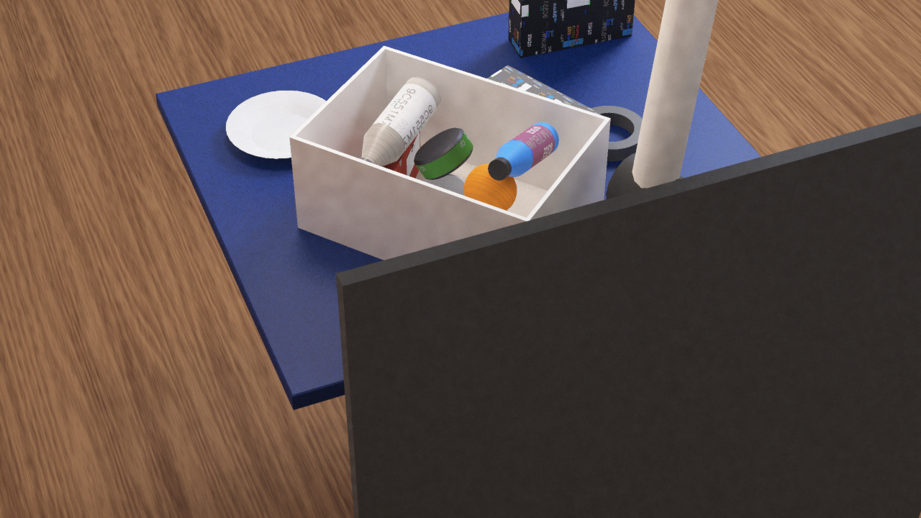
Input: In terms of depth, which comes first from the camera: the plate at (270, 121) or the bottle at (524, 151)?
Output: the bottle
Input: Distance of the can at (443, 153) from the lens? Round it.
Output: 7 ft
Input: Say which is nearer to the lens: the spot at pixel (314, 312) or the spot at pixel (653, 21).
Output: the spot at pixel (314, 312)
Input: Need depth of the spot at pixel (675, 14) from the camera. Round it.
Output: 6 ft
